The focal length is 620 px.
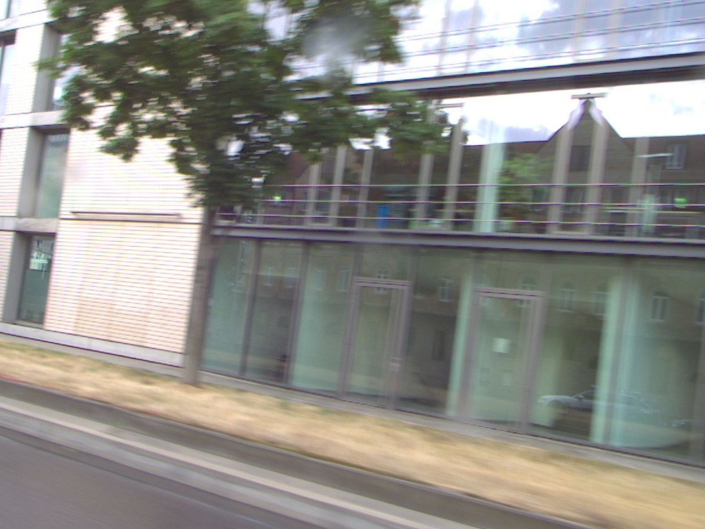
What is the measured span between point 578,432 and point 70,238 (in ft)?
52.1

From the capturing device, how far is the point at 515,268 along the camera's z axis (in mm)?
15604

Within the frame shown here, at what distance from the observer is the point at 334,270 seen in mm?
17545

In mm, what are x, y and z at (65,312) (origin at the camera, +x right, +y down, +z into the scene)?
(-9423, 1495, 19282)

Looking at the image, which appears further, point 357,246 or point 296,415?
point 357,246

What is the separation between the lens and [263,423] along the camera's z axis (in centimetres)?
680

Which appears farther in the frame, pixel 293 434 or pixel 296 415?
pixel 296 415

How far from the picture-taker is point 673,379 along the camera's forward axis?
613 inches

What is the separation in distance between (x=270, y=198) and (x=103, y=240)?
34.1 ft

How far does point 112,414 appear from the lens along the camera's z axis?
638 centimetres

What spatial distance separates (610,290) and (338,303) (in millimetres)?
6731

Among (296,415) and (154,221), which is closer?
(296,415)

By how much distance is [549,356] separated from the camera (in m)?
17.0

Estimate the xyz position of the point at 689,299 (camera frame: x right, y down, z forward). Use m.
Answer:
(7.49, 0.81, 15.24)

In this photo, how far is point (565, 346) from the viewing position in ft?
55.7

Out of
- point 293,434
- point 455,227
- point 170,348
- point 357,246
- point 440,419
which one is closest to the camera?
point 293,434

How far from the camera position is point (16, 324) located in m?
20.7

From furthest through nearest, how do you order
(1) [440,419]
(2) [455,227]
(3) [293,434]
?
(2) [455,227] > (1) [440,419] > (3) [293,434]

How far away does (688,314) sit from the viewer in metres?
16.2

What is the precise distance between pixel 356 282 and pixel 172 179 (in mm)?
6640

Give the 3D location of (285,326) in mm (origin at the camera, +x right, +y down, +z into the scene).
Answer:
(-2197, 1920, 20045)

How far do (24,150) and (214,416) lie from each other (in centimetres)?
1847

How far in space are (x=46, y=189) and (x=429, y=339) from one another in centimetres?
1459
